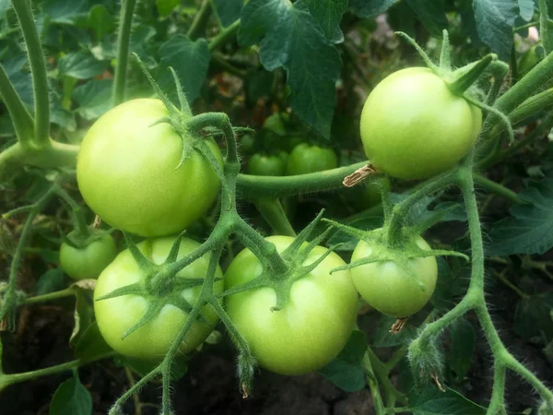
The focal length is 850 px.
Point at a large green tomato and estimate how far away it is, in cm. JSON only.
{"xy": [143, 172], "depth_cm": 38.1}
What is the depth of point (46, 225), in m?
0.572
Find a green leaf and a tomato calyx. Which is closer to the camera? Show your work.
Green leaf: at (184, 65), depth ≈ 48.7 cm
Tomato calyx: at (291, 268), depth ≈ 40.0 cm
Comparison: 40.0 < 48.7
Closer: tomato calyx
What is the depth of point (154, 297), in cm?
38.9
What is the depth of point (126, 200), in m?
0.387
